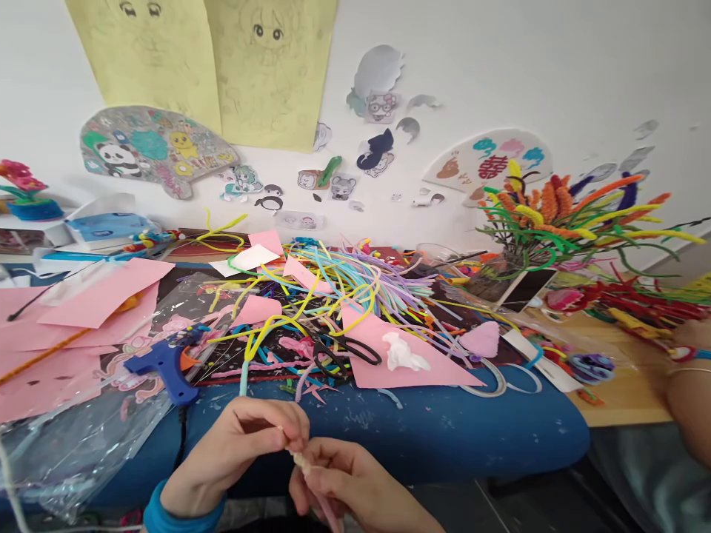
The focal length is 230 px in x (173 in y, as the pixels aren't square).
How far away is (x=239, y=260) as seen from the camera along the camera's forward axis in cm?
50.2

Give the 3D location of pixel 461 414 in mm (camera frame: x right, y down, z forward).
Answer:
(136, 258, 330)

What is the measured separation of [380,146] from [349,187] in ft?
0.418

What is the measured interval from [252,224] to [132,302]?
1.305 ft

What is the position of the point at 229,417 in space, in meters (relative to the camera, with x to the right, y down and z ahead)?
(-0.113, 0.181, 0.190)

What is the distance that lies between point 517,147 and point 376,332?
663 millimetres

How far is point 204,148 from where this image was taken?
1.524 ft

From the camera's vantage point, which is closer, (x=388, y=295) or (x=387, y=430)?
(x=387, y=430)

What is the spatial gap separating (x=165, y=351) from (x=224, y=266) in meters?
0.262

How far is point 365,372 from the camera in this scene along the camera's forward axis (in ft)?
1.084

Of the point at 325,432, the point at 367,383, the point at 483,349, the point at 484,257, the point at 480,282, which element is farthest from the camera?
the point at 484,257

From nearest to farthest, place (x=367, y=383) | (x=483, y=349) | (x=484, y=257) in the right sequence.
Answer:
(x=367, y=383)
(x=483, y=349)
(x=484, y=257)

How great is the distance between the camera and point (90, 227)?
0.412m

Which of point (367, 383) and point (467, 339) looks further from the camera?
point (467, 339)

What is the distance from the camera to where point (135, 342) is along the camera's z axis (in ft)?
0.896

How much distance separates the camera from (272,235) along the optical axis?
1.870 feet

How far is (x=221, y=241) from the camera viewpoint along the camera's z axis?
0.580 meters

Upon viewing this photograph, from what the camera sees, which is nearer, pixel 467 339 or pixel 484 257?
pixel 467 339

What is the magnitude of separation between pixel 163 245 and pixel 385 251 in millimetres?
614

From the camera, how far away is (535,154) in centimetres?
66.5

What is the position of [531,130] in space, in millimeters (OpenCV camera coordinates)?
(386, -404, 619)

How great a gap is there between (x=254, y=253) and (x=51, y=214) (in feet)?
1.473

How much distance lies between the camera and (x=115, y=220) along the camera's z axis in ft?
1.471
